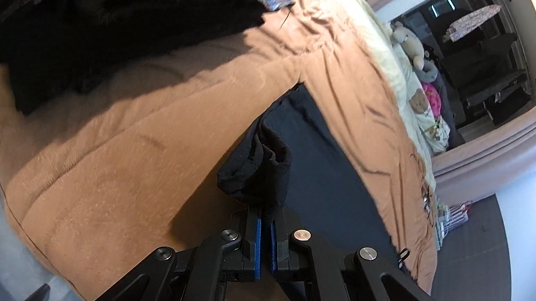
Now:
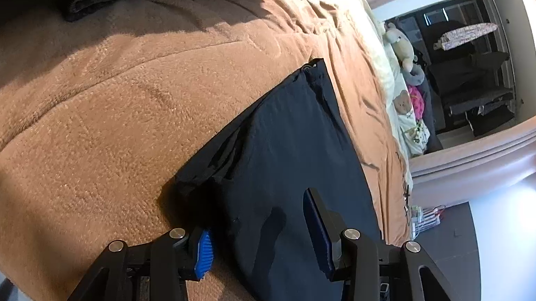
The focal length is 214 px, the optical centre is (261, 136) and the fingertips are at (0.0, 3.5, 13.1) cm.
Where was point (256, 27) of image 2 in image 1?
[238, 64]
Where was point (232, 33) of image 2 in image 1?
[214, 77]
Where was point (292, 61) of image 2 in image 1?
[277, 88]
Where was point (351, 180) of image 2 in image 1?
[350, 190]
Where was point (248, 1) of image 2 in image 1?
[229, 41]
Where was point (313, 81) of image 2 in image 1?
[297, 103]
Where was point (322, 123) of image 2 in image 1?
[311, 141]
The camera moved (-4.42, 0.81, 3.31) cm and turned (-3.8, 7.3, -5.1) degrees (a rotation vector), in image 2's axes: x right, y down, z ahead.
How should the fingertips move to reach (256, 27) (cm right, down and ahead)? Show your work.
Match in image 1: (238, 64)
Lens distortion: small
Corrected for the turn = (238, 64) rotated by (3.8, -7.3, 5.1) degrees = (216, 43)
Parallax in x = 216 - 256 = -40 px
Pixels from centre = 216 - 261 = -45 px
Depth = (focal length * move right - pixels from centre * move ahead) / parallax = (214 * (-4.42) - (-45) * 3.31) / (-40) = (-945.88 - (-148.95)) / (-40) = -796.93 / (-40) = 19.9 cm
Right of the camera: about -0.6 cm
Down from the camera: about -11.3 cm
From the fingertips = (right, down, depth) - fingertips = (-0.6, -11.3, 19.9) - (0.0, 3.5, 13.1) = (-0.6, -14.8, 6.8) cm
Is that point where the fingertips would close? no
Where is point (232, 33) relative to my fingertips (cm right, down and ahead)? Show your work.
Match in image 1: (214, 77)
Lens distortion: small
Corrected for the turn = (214, 77) rotated by (3.8, -7.3, 5.1) degrees = (190, 53)
Parallax in x = 190 - 232 = -42 px
Pixels from centre = 190 - 261 = -71 px
Depth = (focal length * move right - pixels from centre * move ahead) / parallax = (214 * (-4.42) - (-71) * 3.31) / (-42) = (-945.88 - (-235.01)) / (-42) = -710.87 / (-42) = 16.9 cm
Right of the camera: about -2.5 cm
Down from the camera: about -8.9 cm
From the fingertips = (right, down, depth) - fingertips = (-2.5, -8.9, 16.9) - (0.0, 3.5, 13.1) = (-2.5, -12.4, 3.8) cm
Is that point where the fingertips would close? no
